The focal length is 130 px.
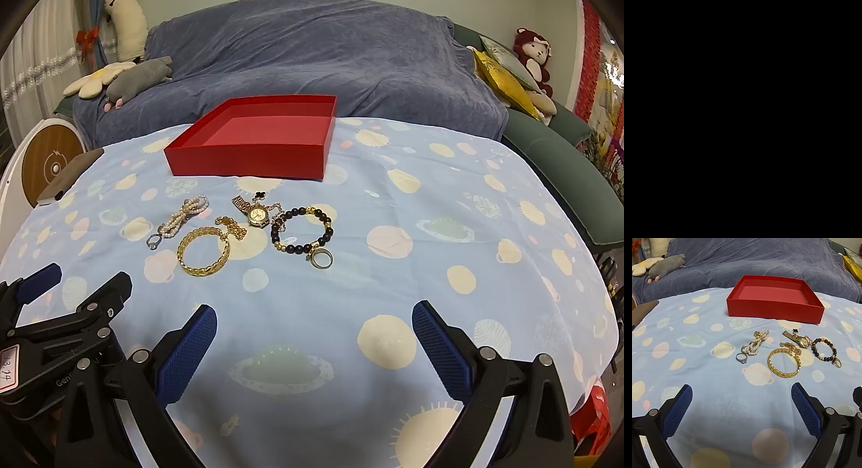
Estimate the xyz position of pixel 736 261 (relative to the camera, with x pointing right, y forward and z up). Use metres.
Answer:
(-0.082, 0.901, 0.805)

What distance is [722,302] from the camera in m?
0.367

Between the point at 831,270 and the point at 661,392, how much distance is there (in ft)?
4.837

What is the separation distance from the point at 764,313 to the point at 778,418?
23.4 centimetres

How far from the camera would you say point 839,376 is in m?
0.184

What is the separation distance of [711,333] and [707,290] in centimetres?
28.4

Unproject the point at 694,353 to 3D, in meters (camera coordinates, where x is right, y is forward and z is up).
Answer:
(-0.100, 0.227, -0.001)

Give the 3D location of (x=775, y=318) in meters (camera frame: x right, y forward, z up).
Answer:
(0.071, 0.299, 0.086)

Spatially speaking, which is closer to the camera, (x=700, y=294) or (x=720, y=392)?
(x=720, y=392)

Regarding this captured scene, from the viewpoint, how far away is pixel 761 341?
23.9cm

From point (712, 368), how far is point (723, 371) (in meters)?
0.021

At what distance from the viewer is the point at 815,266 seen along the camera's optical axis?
857 mm

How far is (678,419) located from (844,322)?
43.5 centimetres

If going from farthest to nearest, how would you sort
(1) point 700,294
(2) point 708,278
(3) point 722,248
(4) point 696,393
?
(3) point 722,248 > (2) point 708,278 > (1) point 700,294 > (4) point 696,393

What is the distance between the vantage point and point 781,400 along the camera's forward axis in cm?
16.6

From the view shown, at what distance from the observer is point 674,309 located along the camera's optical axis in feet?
1.177

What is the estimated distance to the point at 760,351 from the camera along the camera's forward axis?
23.1cm

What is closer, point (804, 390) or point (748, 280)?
point (804, 390)

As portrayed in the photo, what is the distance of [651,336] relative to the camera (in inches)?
10.71

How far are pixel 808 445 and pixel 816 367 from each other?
135mm

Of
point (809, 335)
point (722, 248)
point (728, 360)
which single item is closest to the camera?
point (728, 360)

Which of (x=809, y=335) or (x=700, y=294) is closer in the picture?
(x=809, y=335)

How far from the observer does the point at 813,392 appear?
0.171 meters
